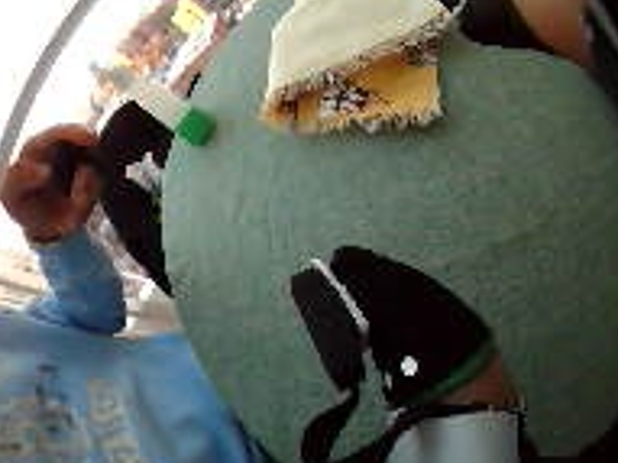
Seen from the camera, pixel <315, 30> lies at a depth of 21.5 centimetres.
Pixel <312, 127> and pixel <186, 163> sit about 24.8 centimetres from each other.
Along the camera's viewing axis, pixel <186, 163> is 36.0 centimetres out.
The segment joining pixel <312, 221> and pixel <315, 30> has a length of 19.5 centimetres.
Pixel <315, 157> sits 22.3 centimetres from the camera.
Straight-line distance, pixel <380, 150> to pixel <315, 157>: 5.8 centimetres.
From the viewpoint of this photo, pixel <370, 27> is 18.8 centimetres away.
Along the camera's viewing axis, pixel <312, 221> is 20.3 centimetres out.
